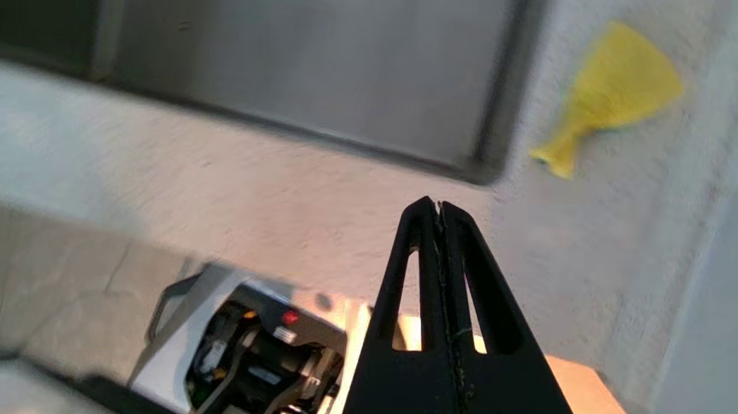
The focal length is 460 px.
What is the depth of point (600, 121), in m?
0.285
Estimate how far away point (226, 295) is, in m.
1.003
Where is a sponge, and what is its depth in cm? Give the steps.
Pixel: (611, 91)
Edge pixels: (550, 172), (656, 46)
Apparent span = √((656 - 550)² + (172 - 46)²) = 165 px
Actual span ≈ 10.3 cm
Distance from the camera = focal length · actual span / apparent span = 460 · 10.3 / 165 = 28.7 cm
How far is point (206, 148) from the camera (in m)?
0.331
